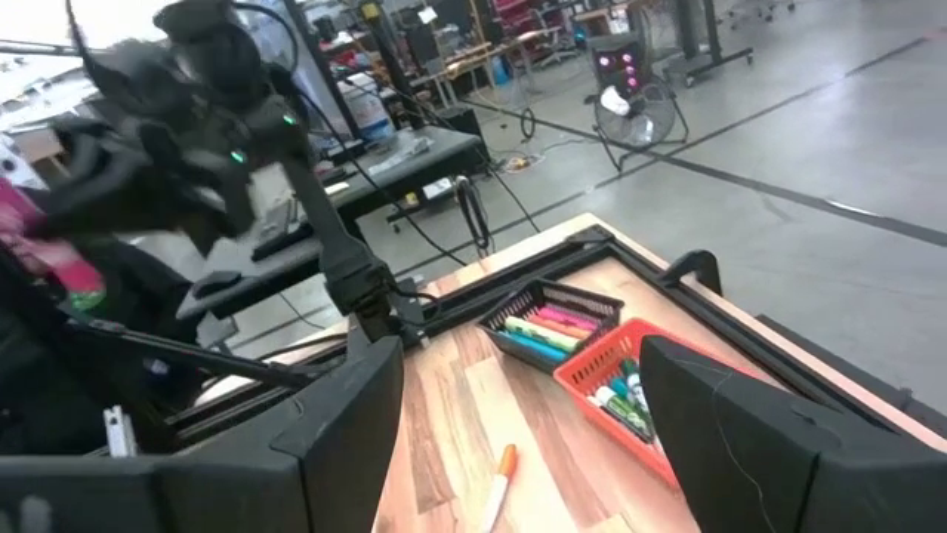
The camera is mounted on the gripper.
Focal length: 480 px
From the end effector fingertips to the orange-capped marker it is 38.7 cm.
